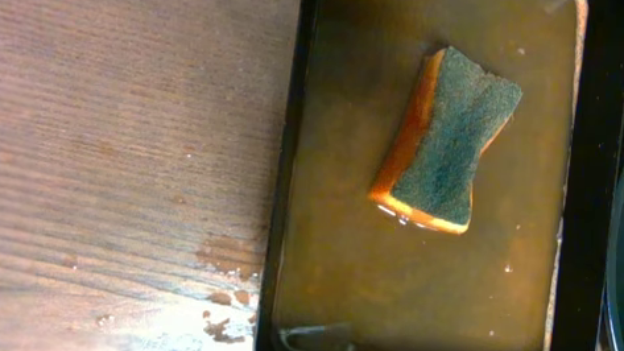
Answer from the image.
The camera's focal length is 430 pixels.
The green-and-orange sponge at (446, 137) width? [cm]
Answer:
4.7cm
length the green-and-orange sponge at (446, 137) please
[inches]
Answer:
3.6in
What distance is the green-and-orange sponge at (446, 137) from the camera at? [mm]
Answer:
228mm
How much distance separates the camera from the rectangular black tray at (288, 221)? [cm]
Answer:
23.8cm
